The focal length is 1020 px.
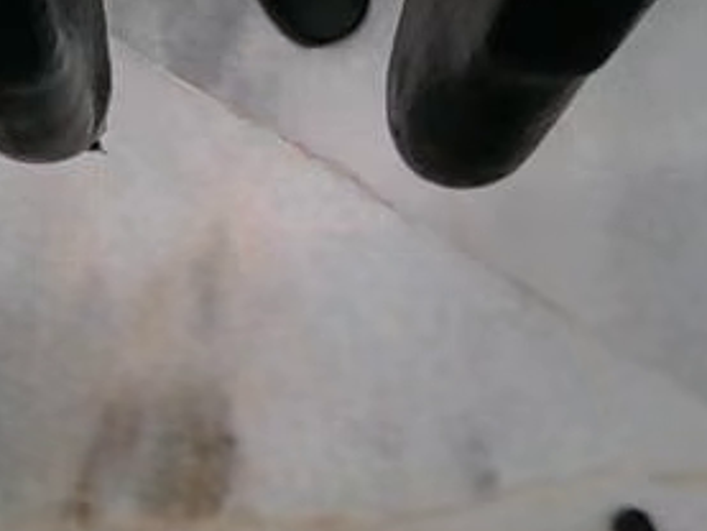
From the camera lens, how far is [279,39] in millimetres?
603

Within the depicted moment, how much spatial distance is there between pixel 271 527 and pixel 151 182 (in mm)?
231

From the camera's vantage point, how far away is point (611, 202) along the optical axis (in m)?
0.664

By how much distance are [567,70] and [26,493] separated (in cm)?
59.4

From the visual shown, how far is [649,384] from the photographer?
2.242 ft

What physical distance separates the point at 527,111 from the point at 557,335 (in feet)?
1.957

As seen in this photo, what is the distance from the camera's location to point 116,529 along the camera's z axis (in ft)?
2.045

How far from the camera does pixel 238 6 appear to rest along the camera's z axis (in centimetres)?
58.8

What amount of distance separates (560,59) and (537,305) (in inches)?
23.47

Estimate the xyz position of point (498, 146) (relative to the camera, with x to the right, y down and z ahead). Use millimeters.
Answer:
(13, -11, 92)

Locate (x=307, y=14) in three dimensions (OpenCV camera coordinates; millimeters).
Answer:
(-27, -147, 584)

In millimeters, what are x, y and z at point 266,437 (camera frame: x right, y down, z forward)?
(-56, 108, 638)

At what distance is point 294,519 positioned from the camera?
0.648 metres

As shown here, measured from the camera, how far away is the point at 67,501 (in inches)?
24.20

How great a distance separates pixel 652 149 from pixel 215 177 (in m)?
0.278

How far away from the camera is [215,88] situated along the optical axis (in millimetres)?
601

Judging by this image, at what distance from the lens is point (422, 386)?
65.4 cm

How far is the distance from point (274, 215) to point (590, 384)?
0.766 ft
